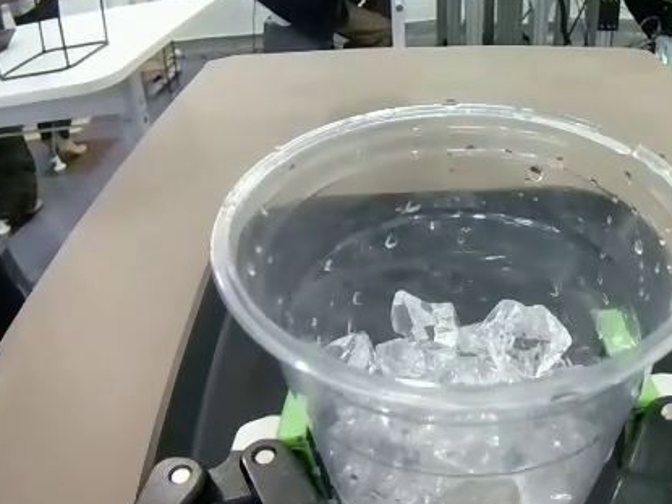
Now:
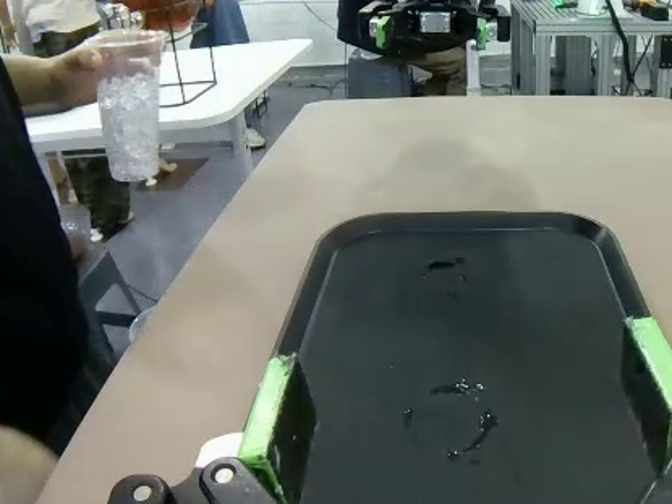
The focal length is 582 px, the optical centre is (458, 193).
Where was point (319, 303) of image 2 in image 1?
[217, 345]
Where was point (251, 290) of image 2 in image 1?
[117, 325]
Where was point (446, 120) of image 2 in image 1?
[383, 73]
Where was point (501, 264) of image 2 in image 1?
hidden
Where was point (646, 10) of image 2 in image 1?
out of view
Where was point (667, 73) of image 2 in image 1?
[605, 36]
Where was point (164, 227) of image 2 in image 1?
[72, 215]
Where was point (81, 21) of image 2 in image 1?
out of view
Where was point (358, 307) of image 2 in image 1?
hidden
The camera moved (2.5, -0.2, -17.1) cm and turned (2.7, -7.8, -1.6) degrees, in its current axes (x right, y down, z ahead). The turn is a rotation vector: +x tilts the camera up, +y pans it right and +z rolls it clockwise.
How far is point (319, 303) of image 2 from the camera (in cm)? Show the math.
Same point in image 1: (217, 345)
Lens distortion: too large to triangulate
Depth ~ 45.0 cm
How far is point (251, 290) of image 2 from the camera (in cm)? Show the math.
Same point in image 1: (117, 325)
Lens distortion: too large to triangulate
Depth ~ 46.3 cm
